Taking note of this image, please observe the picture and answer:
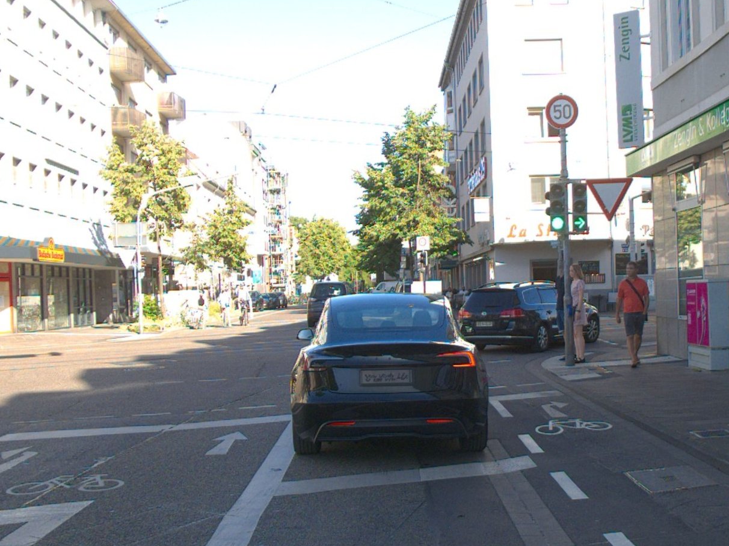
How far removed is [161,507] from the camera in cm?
708

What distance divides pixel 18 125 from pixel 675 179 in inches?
1195

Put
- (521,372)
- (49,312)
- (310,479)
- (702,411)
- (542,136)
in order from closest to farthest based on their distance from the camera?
(310,479) < (702,411) < (521,372) < (49,312) < (542,136)

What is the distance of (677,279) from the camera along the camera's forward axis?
17104 millimetres

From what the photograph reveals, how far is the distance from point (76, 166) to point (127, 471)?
40.3 m

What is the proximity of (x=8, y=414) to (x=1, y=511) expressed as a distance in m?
6.08

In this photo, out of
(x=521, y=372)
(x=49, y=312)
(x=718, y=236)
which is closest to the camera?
(x=718, y=236)

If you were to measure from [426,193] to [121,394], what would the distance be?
123 ft

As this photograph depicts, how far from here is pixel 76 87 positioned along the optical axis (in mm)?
47726

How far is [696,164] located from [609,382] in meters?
4.10

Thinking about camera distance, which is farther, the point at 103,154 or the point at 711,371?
the point at 103,154

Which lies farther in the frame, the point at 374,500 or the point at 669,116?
the point at 669,116

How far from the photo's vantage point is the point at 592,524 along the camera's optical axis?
6307mm

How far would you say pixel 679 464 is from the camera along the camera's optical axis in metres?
7.86

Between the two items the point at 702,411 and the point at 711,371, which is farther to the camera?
the point at 711,371

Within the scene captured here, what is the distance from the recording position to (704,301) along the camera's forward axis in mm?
14653

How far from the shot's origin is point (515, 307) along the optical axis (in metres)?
20.1

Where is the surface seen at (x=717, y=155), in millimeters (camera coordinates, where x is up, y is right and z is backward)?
(1750, 5504, -14908)

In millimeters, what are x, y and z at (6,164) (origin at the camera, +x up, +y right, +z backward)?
(3952, -13698, -38251)

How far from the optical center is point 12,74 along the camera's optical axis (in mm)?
39399

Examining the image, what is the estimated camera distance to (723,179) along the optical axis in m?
14.6

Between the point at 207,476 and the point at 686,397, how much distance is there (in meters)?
6.14

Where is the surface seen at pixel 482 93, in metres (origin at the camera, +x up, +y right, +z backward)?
(8.72, 6.02, -49.38)
